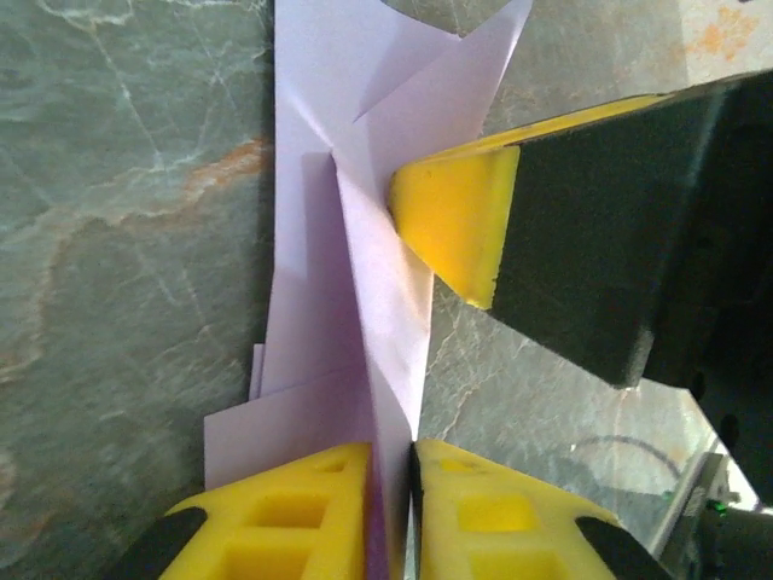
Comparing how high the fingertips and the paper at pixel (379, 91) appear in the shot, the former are lower.
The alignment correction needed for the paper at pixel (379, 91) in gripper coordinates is 0.002 m to the left and 0.065 m up.
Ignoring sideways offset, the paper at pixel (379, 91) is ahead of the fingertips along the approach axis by 0.065 m.
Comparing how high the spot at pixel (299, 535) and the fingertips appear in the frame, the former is lower.
